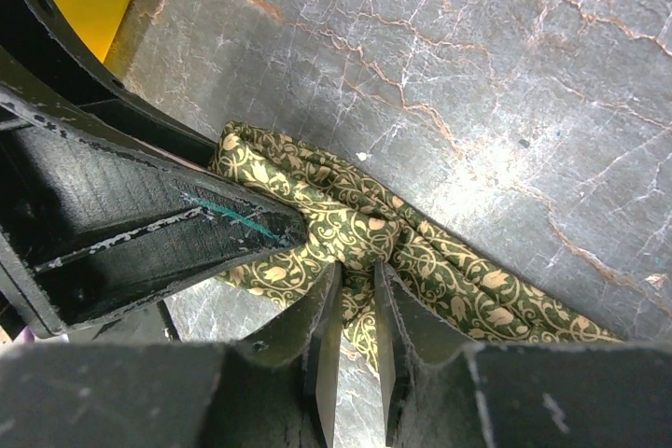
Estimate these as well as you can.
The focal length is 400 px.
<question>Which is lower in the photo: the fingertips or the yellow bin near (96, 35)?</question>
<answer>the fingertips</answer>
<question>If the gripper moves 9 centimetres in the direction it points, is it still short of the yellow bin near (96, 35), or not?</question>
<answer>yes</answer>
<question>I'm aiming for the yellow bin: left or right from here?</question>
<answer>left</answer>
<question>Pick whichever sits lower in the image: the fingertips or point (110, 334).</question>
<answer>point (110, 334)</answer>
